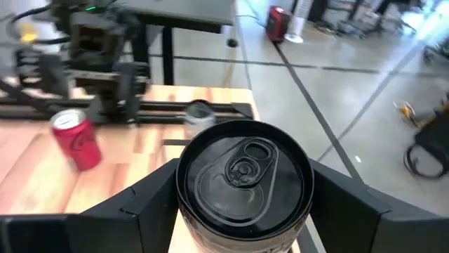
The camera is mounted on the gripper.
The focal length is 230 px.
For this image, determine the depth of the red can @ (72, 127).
40.7 cm from the camera.

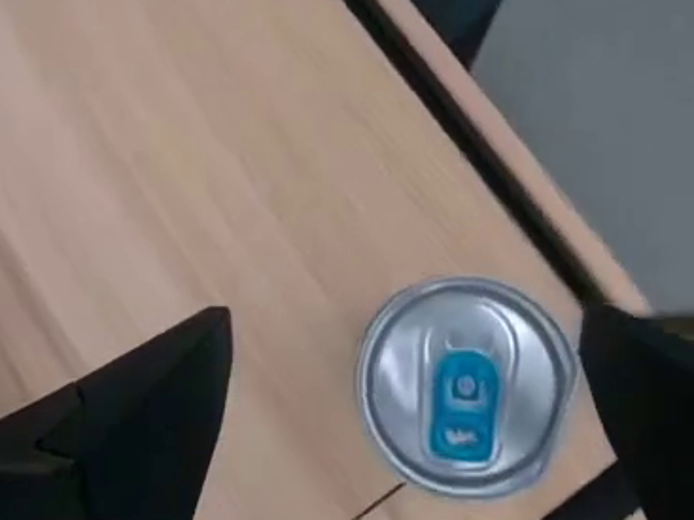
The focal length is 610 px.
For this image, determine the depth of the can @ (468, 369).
14.8 cm from the camera.

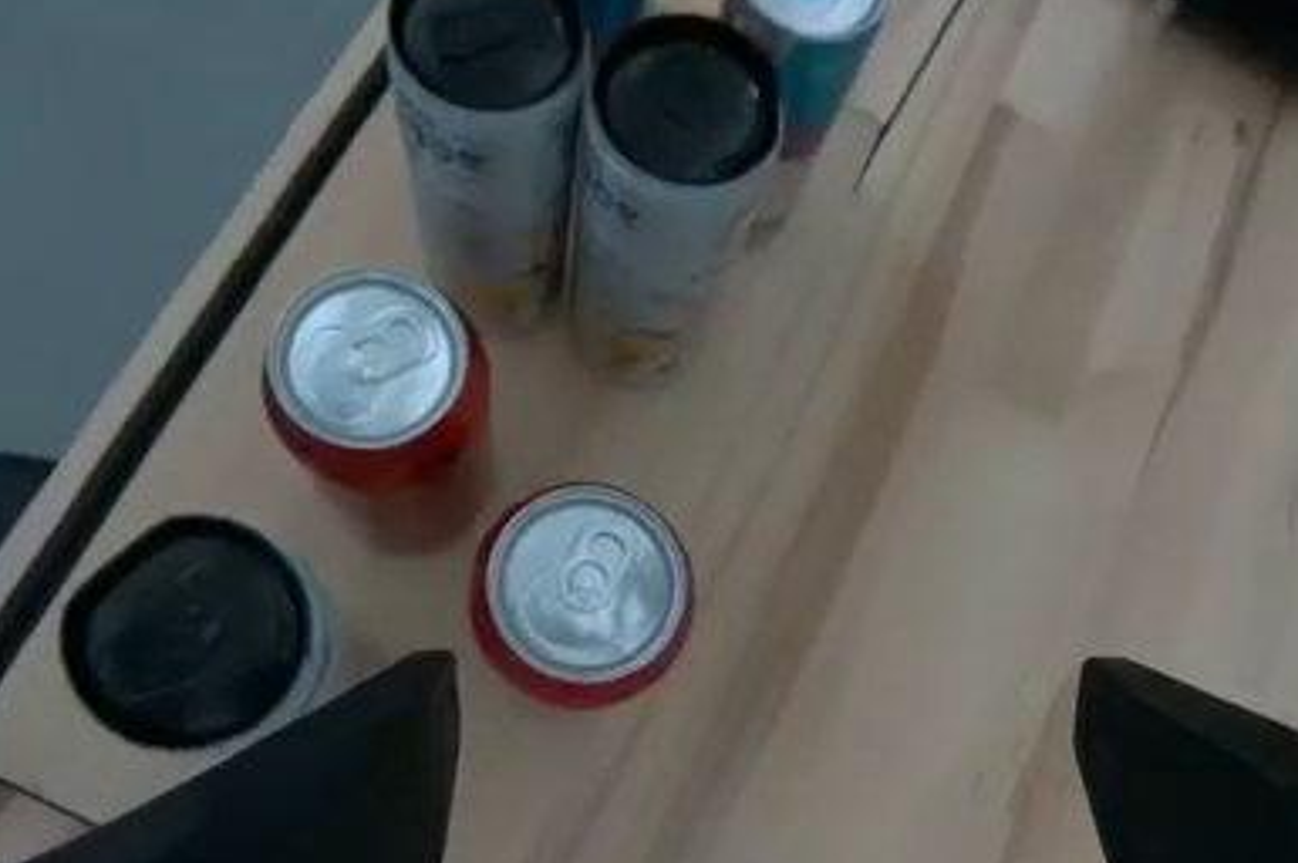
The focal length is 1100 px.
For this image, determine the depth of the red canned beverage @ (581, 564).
30.2 cm from the camera.

